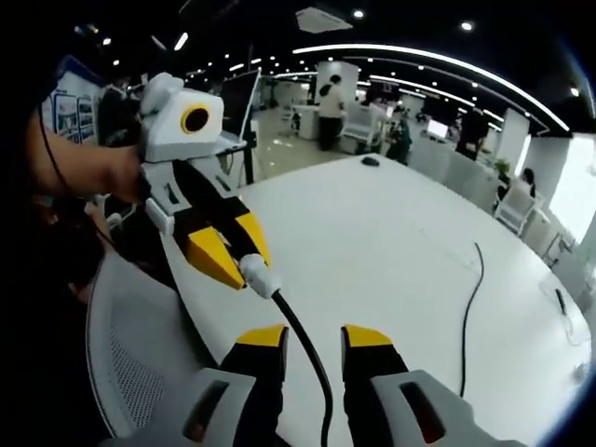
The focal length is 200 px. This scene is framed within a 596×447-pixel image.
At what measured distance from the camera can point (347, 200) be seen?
0.616 meters

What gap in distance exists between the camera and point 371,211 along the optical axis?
580 mm

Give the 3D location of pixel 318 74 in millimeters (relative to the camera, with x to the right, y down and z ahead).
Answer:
(326, -4501, 4363)

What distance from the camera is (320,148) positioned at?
11.836 ft

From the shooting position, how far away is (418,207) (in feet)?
2.117

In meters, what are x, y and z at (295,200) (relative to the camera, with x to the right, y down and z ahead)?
(-0.033, -0.091, 0.583)

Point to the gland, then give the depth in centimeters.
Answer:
(258, 274), 12.4 centimeters

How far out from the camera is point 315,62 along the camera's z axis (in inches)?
165.37

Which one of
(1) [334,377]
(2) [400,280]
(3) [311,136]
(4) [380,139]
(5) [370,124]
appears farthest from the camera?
(3) [311,136]

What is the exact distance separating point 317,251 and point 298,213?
0.146 metres

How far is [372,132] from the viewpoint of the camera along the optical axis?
2417mm

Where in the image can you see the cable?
(304, 335)

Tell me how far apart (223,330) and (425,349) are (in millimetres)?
347

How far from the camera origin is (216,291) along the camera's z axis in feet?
1.063

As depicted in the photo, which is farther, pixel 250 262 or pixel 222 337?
pixel 222 337

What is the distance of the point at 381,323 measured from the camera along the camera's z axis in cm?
30.2

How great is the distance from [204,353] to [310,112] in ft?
13.947

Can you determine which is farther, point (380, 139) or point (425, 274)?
point (380, 139)

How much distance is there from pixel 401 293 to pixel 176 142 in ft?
1.403
